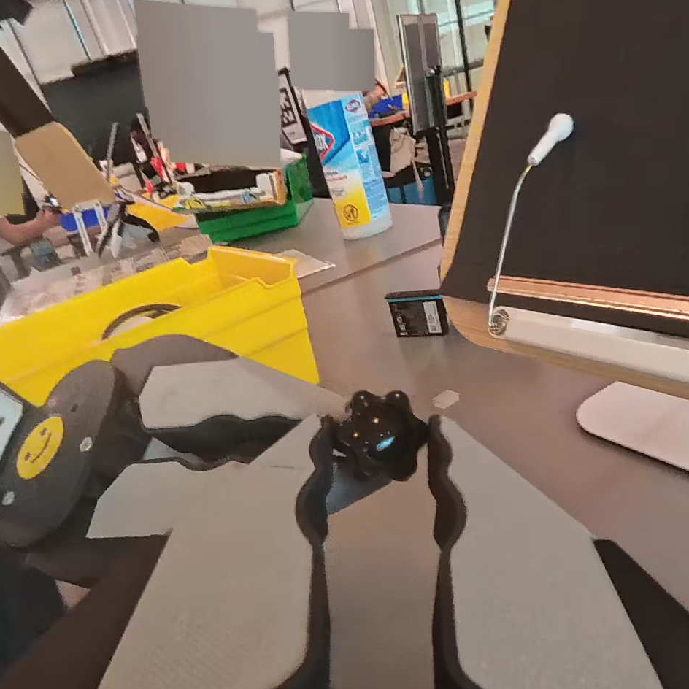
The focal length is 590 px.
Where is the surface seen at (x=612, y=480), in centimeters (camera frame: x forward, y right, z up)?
(28.8, 14.0, -7.2)

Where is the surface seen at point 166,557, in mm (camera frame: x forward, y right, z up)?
(86, -27, -33)

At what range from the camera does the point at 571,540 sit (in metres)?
0.087

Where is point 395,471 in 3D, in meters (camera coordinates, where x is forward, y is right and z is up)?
(0.137, 0.013, -0.032)

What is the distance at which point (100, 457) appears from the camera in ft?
0.667

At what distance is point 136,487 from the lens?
0.182 meters

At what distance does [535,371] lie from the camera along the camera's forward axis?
422 millimetres

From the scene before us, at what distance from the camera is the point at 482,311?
1.031 feet

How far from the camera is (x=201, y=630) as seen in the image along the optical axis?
2.85 inches

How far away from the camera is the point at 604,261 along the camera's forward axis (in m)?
0.255

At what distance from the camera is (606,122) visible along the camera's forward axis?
0.268 metres

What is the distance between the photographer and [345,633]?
242mm
